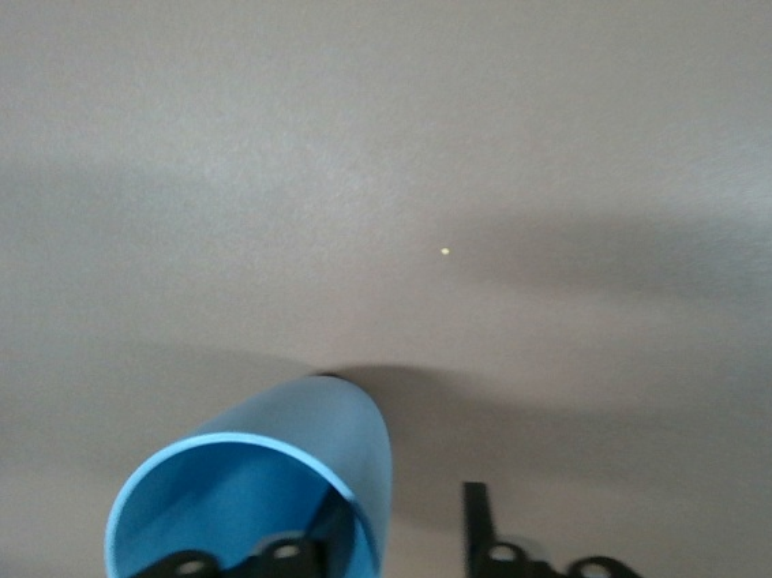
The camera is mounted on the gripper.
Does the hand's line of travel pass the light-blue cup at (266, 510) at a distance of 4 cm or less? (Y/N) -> N
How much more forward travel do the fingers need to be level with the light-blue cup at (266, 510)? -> 2.2 in
